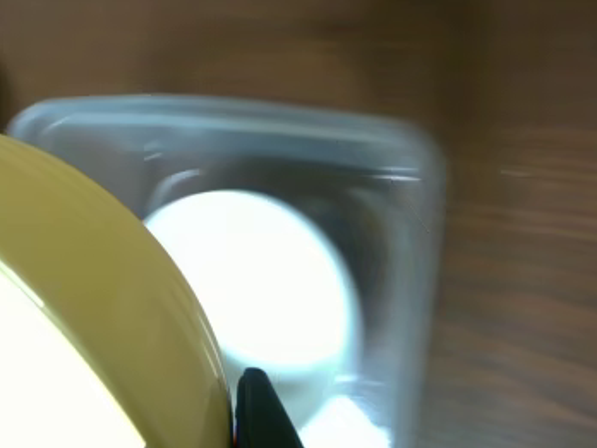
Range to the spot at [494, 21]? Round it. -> Roughly 27 centimeters.
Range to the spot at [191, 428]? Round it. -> Roughly 7 centimeters.
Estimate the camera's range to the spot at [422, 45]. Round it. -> Roughly 28 centimeters.
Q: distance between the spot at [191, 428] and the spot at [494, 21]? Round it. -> Roughly 25 centimeters.
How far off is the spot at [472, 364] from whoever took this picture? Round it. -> Roughly 28 centimeters.
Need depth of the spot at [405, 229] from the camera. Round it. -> Roughly 28 centimeters.
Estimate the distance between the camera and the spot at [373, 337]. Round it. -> Roughly 29 centimeters.
